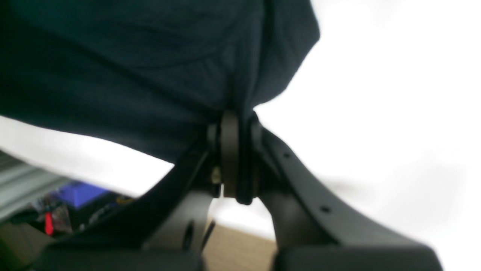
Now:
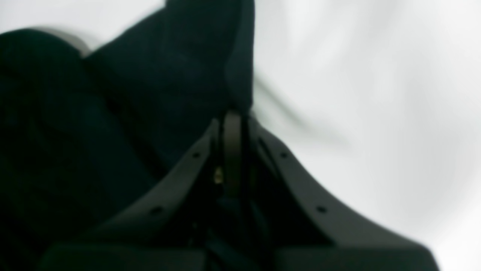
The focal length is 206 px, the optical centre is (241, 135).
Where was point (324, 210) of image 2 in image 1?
on the gripper
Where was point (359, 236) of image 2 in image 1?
on the gripper
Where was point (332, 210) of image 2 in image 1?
on the gripper
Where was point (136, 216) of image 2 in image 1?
on the gripper
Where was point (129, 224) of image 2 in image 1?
on the gripper
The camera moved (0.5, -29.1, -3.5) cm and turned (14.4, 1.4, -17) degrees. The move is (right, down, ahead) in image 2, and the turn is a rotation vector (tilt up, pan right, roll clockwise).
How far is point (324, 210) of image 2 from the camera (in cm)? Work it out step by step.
Same point in image 1: it moves with the camera, so can't triangulate
Estimated depth ≈ 5.8 cm
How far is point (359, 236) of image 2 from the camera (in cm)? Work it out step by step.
Same point in image 1: it moves with the camera, so can't triangulate
Estimated depth ≈ 4.8 cm
